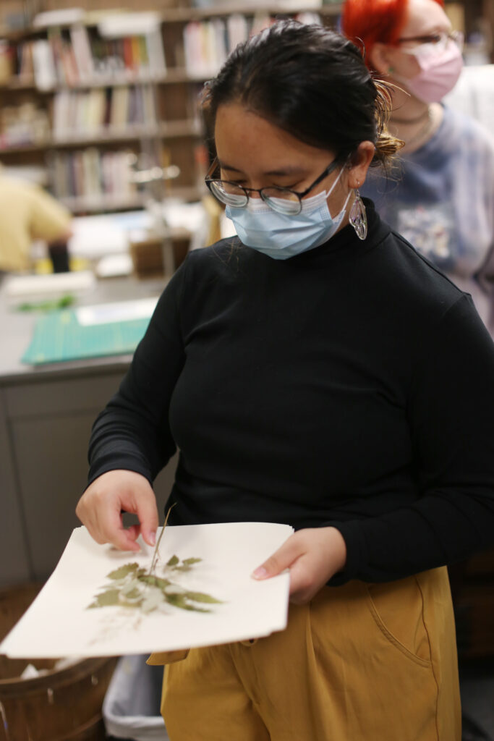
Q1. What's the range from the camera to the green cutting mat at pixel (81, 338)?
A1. ~2359 mm

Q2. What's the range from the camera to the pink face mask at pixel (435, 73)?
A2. ~1995 mm

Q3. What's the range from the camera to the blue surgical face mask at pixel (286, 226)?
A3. ~1417 mm

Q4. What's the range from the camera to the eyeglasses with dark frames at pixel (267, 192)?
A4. ~1400 mm

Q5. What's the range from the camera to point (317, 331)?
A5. ~1431 mm

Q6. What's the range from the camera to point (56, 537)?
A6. ~2351 mm

